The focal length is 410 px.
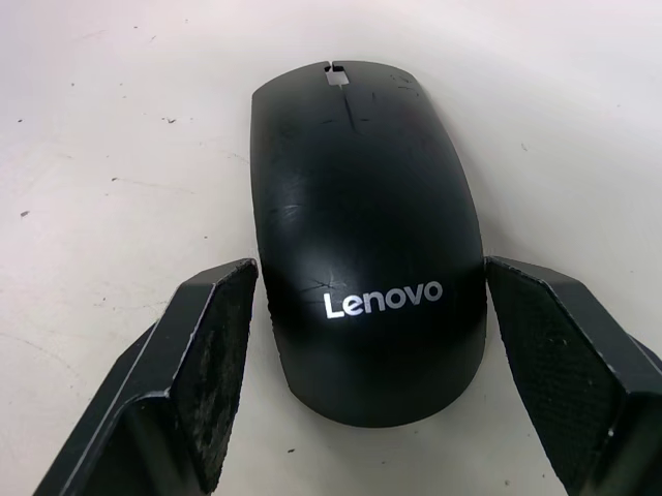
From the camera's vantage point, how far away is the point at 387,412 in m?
0.089

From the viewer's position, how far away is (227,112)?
0.471ft

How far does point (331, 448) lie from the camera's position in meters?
0.095

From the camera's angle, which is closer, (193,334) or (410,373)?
(193,334)

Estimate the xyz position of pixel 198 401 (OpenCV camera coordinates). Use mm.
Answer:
(-21, 26, 63)

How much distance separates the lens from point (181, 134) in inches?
5.49

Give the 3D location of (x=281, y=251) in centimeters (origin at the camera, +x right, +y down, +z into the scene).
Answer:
(-1.2, 0.3, 9.8)

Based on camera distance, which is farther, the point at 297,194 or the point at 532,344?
the point at 297,194

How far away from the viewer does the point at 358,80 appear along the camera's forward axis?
0.121 m

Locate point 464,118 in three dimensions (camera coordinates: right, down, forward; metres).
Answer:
(0.045, -0.040, 0.136)

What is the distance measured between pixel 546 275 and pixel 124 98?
0.148 metres

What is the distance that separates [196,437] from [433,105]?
123 mm

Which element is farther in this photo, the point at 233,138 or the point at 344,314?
the point at 233,138

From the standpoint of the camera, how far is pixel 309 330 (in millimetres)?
91

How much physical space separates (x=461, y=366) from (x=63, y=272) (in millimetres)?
112

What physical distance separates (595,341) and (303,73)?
108mm

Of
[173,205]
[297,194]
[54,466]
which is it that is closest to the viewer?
[54,466]

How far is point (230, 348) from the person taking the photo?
0.268 feet

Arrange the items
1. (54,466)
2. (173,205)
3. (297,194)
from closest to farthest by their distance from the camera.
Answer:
(54,466) → (297,194) → (173,205)

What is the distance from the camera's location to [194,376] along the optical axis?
0.205 feet

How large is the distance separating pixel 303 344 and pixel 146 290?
0.171ft

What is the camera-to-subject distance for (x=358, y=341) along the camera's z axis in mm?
87

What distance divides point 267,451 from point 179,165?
3.57 inches
